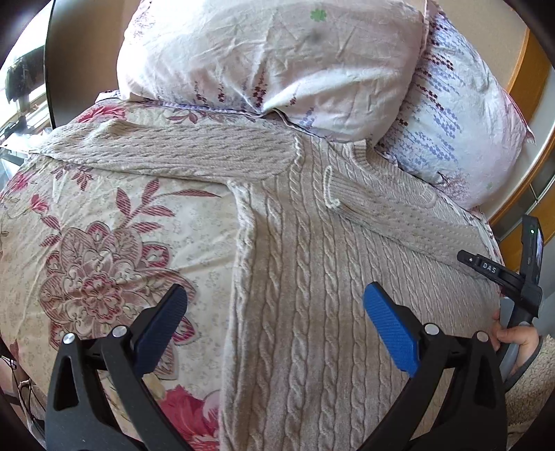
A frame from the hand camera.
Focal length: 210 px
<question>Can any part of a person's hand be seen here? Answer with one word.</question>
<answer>Yes</answer>
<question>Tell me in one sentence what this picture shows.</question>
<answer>A beige cable-knit sweater is spread out on a bed with a flower-print sheet and pillows, with two black gripper fingers in the foreground and a hand near a small black device at the right edge.</answer>
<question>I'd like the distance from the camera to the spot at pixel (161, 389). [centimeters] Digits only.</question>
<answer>9.2</answer>
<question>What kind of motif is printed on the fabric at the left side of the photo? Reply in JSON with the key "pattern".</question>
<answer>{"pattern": "floral"}</answer>
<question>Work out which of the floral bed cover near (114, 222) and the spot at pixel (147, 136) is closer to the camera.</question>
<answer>floral bed cover near (114, 222)</answer>
